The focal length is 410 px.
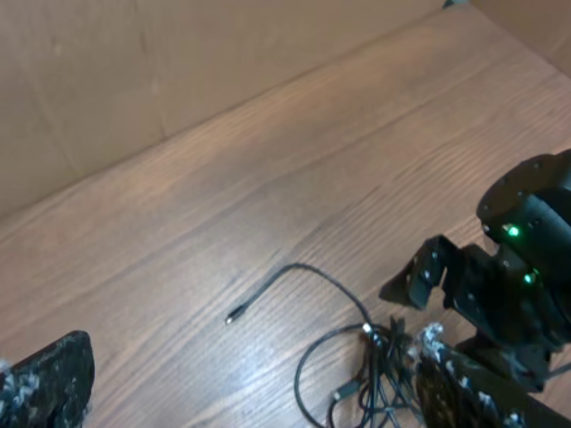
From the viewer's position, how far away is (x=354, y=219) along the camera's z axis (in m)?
0.631

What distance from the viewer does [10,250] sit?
0.544 m

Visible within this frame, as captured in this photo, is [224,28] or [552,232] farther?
[224,28]

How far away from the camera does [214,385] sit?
19.59 inches

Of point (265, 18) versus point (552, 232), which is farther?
point (265, 18)

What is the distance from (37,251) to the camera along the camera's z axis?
21.60 inches

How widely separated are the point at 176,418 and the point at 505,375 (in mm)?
353

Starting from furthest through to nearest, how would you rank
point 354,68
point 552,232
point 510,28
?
point 510,28
point 354,68
point 552,232

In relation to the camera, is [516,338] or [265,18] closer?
[516,338]

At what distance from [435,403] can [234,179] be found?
0.570m

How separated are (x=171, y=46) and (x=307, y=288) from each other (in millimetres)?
373

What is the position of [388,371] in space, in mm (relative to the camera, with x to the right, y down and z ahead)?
(127, 196, 517)

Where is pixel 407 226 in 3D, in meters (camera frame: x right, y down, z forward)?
(0.184, 0.019, 0.635)

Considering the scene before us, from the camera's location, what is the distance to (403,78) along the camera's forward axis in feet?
2.583

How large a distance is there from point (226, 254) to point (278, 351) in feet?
0.492

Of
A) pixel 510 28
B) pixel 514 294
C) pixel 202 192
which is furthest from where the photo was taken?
pixel 510 28

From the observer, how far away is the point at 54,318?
20.11 inches

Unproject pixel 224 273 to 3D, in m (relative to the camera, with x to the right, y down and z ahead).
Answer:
(-0.086, 0.082, 0.566)

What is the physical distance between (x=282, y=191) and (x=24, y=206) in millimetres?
382

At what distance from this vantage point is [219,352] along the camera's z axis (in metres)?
0.517

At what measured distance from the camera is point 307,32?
0.684 m

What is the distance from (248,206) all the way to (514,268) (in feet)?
1.260

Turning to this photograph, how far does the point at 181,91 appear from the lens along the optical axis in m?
0.605
